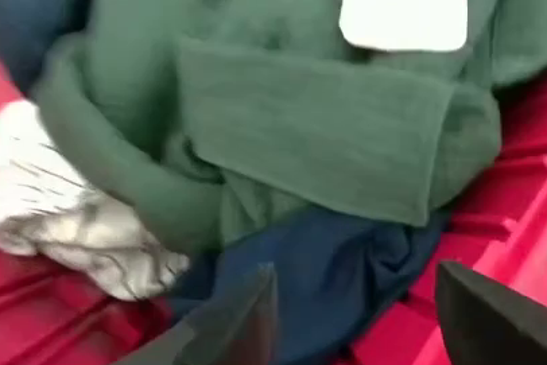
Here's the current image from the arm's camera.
1. Tell me the along-axis distance from the gripper's tips to the olive green garment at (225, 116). In cm, please.
8cm.
2. lateral delta fingertips to the olive green garment
In cm, please.
4cm left.
